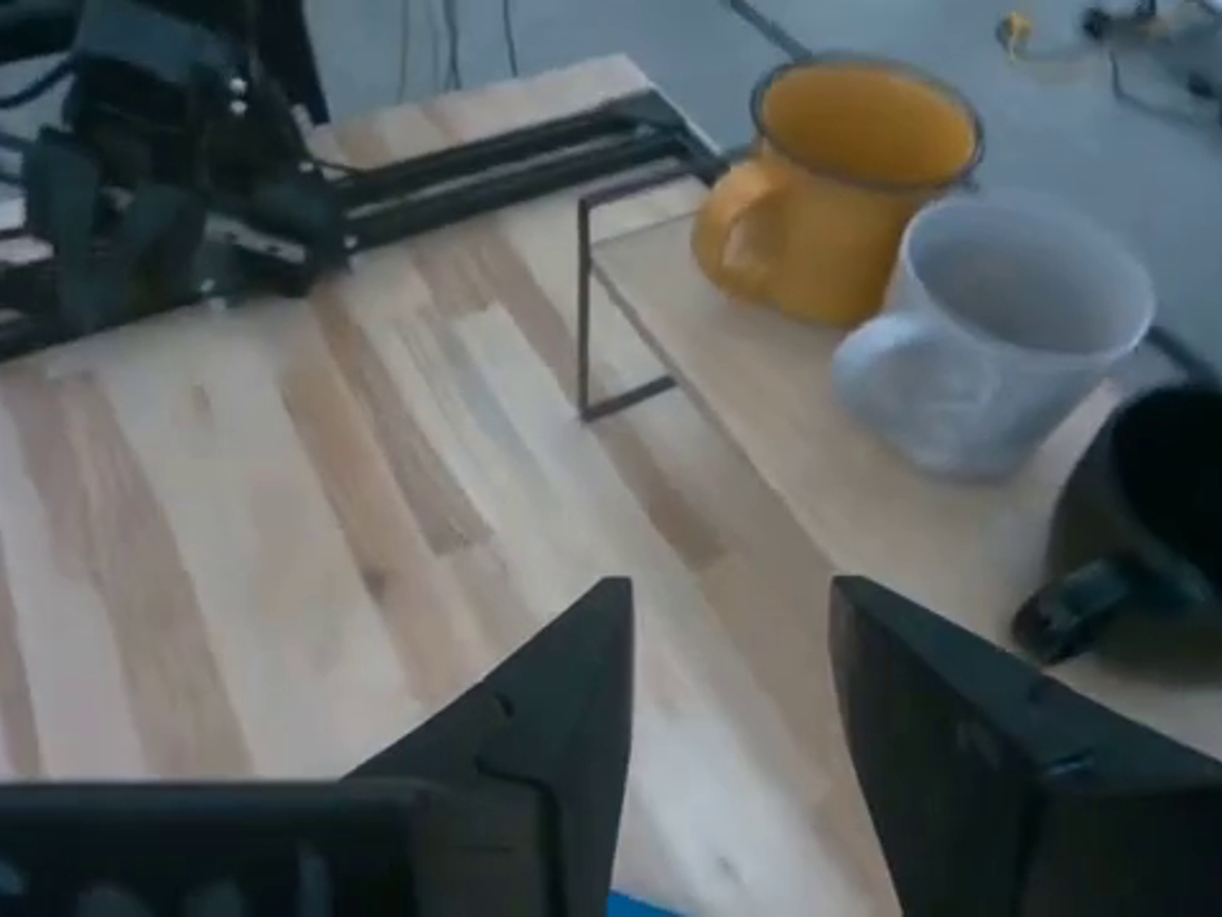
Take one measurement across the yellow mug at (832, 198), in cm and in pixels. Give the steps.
Physical size ≈ 13.5 cm
Edge pixels: (782, 310), (894, 64)
Size in the image = sqrt((894 - 782)^2 + (310 - 64)^2) = 270 px
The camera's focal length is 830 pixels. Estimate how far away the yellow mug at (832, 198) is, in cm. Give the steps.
Depth = focal length * physical size / size in the image = 830 * 13.5 / 270 = 41.5 cm
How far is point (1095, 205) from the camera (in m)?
2.258
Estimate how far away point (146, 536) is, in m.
0.501
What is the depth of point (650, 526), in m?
0.532
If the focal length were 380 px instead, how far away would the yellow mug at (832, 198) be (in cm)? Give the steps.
Depth = focal length * physical size / size in the image = 380 * 13.5 / 270 = 19.0 cm
